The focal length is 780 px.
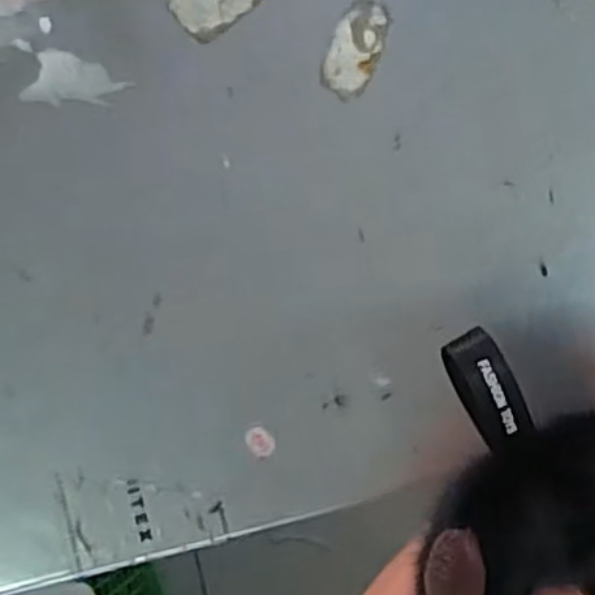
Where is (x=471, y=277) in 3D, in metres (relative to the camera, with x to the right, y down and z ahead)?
(0.070, -0.008, 0.304)

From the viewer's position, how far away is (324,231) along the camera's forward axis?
319 millimetres

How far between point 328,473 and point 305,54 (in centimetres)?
17.0

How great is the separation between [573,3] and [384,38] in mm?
80

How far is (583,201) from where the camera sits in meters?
0.293

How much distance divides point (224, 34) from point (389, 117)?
0.080 metres

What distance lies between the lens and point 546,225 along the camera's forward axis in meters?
0.297

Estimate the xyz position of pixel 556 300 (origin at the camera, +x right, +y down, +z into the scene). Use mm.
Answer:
(102, 1, 296)

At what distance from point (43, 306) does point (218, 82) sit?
0.117 m

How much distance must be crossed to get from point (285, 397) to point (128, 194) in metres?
0.107

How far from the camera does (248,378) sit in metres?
0.329

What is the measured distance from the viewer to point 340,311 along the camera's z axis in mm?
319

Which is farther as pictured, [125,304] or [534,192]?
[125,304]

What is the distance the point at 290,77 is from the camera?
32.3 cm

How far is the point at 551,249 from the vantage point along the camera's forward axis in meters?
0.297

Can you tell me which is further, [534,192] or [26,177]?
[26,177]

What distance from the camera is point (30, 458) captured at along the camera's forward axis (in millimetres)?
348

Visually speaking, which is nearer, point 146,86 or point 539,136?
point 539,136

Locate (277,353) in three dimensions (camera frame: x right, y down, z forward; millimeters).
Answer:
(-6, 21, 326)

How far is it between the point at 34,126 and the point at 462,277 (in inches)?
7.53

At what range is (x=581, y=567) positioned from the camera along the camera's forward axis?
0.169 m
